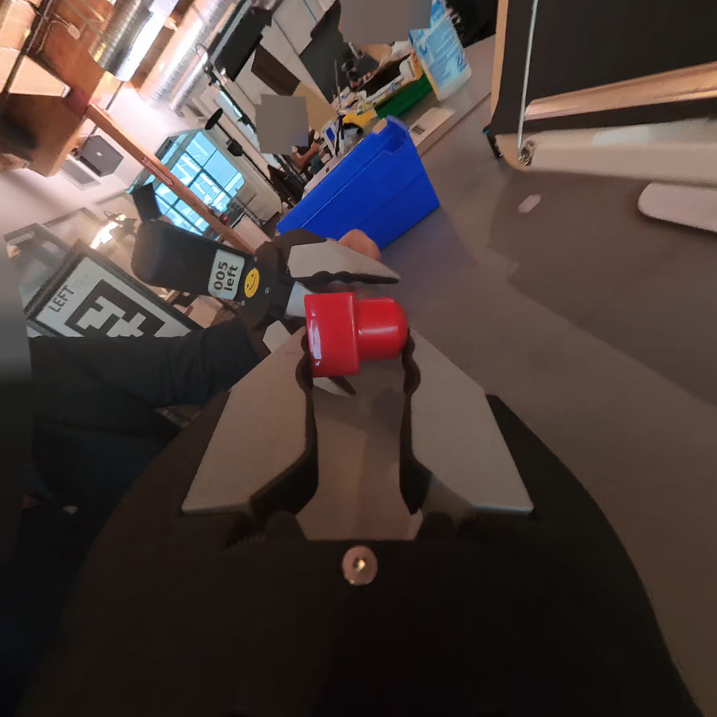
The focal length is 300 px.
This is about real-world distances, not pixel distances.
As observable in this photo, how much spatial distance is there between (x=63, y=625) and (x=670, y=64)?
0.225m

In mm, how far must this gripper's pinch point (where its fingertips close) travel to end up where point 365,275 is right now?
42

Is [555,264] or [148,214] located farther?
[148,214]

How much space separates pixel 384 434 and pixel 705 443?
16.9cm

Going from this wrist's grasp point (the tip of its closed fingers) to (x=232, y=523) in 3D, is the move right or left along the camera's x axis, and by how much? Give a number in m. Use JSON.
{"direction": "left", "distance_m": 0.025}

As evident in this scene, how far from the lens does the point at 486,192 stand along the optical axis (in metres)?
0.355

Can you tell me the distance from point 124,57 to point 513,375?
204.42 inches

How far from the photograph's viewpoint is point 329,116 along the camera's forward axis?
161.6 centimetres

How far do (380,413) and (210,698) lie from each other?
0.220m

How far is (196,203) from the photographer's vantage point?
15.107 ft

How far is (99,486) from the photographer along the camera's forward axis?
359 millimetres

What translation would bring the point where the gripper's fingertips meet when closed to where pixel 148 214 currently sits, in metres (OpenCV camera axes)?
(-1.474, -0.998, 1.963)

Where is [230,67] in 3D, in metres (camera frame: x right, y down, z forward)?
(-0.558, -1.273, 1.317)

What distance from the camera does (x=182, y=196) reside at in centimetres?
455.9

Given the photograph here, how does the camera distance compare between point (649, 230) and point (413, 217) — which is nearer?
point (649, 230)

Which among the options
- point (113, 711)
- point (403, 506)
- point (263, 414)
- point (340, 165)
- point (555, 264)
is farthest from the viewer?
point (340, 165)

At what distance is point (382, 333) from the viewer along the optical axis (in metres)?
0.114

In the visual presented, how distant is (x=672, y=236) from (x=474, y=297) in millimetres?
122

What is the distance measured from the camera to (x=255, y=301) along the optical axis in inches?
10.02

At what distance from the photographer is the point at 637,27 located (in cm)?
11.5

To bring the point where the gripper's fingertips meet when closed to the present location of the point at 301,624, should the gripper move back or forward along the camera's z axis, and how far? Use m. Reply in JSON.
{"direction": "back", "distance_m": 0.109}

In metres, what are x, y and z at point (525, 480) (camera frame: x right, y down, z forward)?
(0.038, 0.027, 0.068)

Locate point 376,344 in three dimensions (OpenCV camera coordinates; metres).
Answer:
(0.007, -0.006, 0.115)

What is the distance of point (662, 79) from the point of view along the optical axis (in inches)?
4.37

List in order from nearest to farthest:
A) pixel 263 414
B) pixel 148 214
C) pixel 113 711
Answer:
pixel 113 711 → pixel 263 414 → pixel 148 214

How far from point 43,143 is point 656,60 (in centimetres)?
639.3
